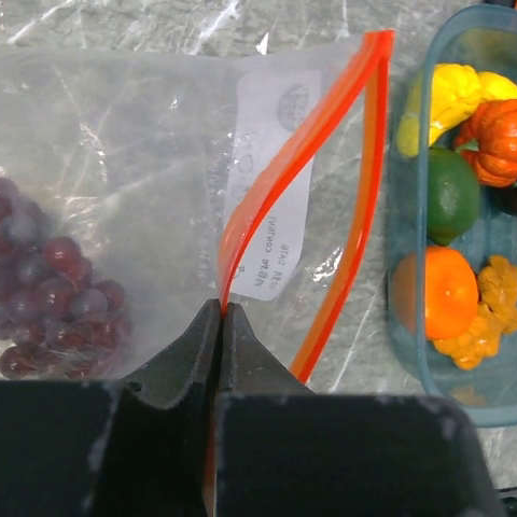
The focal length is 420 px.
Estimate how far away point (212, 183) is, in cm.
34.9
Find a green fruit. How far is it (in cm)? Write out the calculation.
Location: (453, 198)
Edge pixels: (453, 239), (454, 152)
Span in the image = √((454 − 453)² + (239 − 152)²) = 87 px
True span ≈ 7.8 cm
Depth = focal length × true span ÷ span in the image = 420 × 7.8 ÷ 87 = 37.7 cm
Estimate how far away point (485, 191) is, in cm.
46.0
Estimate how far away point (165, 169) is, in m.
0.336
